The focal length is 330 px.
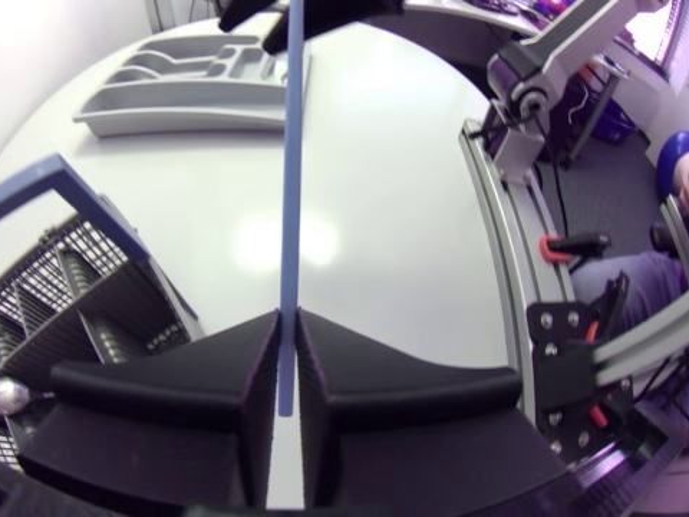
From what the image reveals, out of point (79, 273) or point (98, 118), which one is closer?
point (79, 273)

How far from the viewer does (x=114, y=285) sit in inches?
6.60

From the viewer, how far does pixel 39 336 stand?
134 millimetres

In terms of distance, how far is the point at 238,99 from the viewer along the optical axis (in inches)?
16.74

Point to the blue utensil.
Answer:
(290,201)

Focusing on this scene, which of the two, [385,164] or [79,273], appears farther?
[385,164]

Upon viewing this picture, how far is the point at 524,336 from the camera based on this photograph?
0.866ft

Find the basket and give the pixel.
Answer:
(58,310)

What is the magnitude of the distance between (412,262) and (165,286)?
236 millimetres

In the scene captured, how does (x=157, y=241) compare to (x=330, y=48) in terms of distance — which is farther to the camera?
(x=330, y=48)

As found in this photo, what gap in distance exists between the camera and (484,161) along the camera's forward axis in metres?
0.365

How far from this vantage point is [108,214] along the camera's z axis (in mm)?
129

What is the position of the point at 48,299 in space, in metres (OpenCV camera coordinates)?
(-0.247, 0.042, 0.190)

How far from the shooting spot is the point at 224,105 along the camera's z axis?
1.413ft

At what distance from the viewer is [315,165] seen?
0.383 metres

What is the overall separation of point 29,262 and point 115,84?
1.252 feet

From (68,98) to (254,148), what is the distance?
51.9cm

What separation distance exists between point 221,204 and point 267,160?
0.086m

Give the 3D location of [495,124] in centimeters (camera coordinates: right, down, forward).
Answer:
(19.1, -15.6, 34.4)
